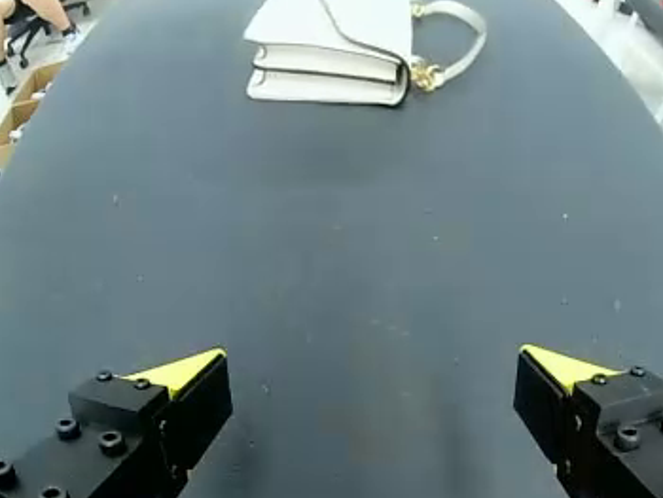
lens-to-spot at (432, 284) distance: 9.0 inches
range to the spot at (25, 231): 9.4 inches
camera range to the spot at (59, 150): 11.2 inches
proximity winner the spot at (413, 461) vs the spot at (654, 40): The spot at (413, 461)
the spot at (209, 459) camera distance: 6.9 inches
